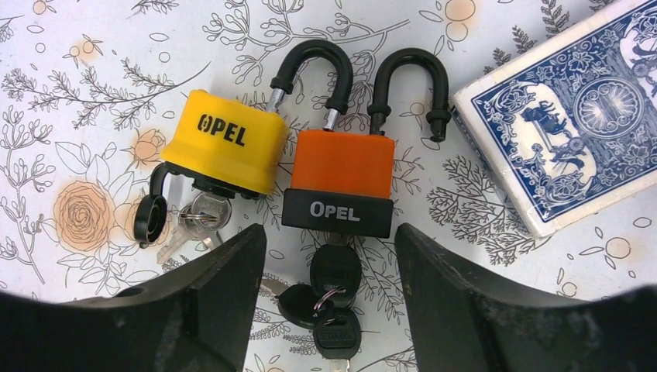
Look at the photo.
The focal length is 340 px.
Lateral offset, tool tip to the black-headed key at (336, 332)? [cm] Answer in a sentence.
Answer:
The TCP must translate sideways to align with the black-headed key at (336, 332), by 0.3 cm right.
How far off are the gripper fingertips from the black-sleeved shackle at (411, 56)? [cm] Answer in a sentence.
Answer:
The Euclidean distance from the gripper fingertips to the black-sleeved shackle at (411, 56) is 8.5 cm.
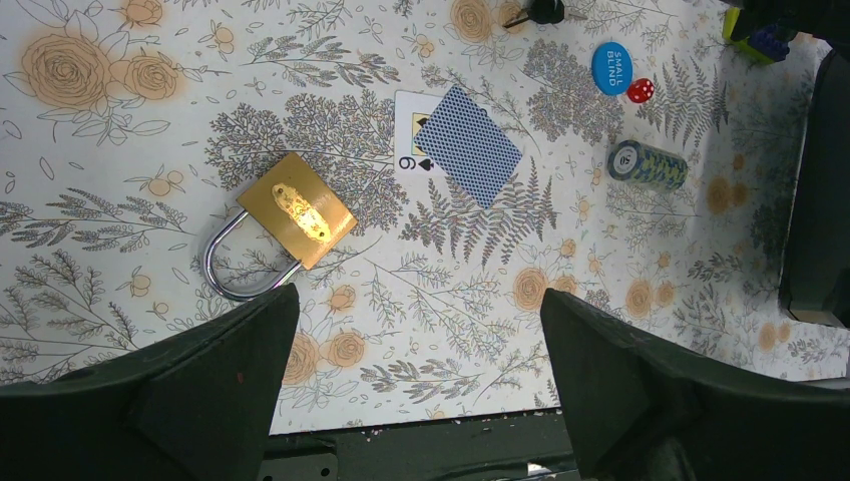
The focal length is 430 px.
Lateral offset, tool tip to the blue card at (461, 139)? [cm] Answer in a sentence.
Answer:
The TCP must translate sideways to align with the blue card at (461, 139), by 3.0 cm right.
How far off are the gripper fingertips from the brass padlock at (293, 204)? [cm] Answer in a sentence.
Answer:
The Euclidean distance from the gripper fingertips to the brass padlock at (293, 204) is 16.7 cm.
